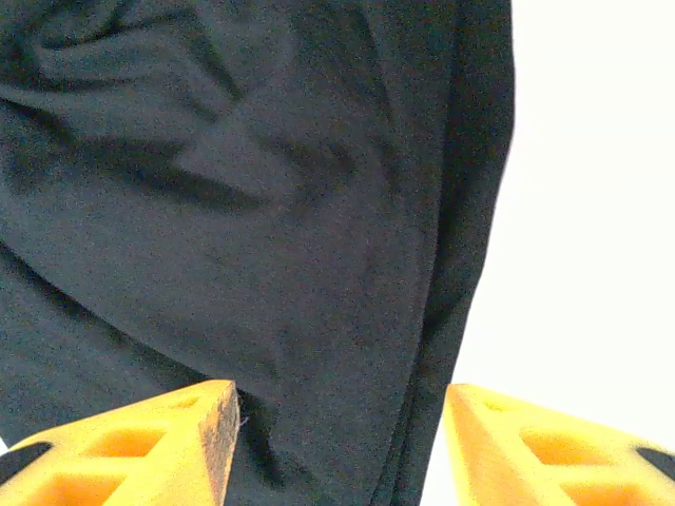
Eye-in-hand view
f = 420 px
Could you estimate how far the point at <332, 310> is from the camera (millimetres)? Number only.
190

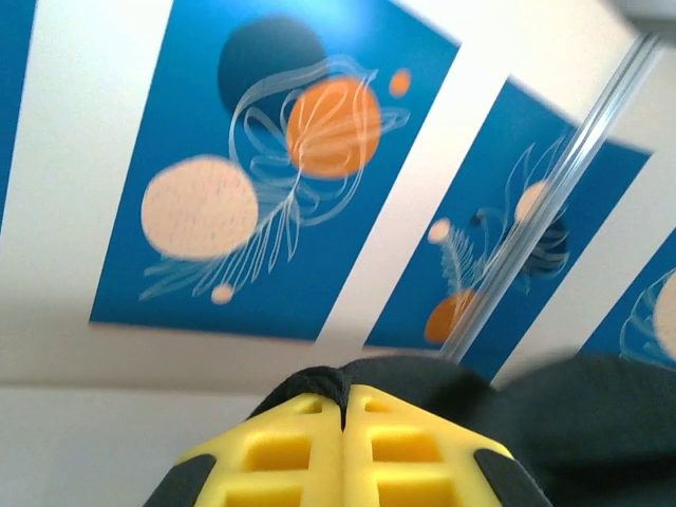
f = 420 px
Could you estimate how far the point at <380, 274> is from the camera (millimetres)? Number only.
845

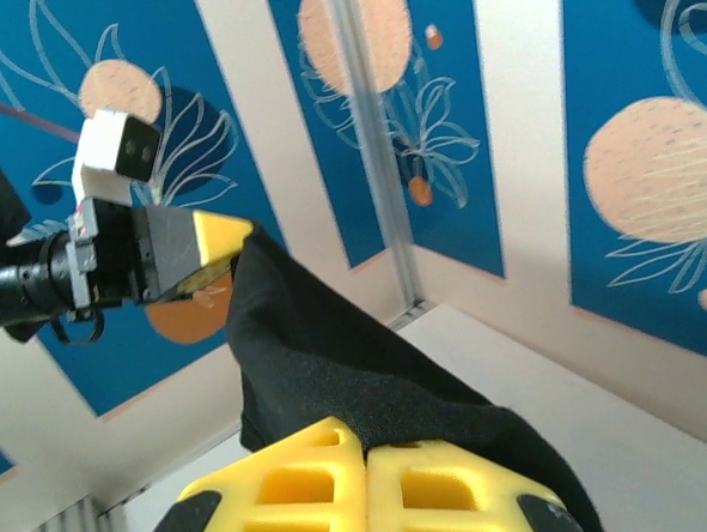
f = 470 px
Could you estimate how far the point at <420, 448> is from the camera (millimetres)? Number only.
76

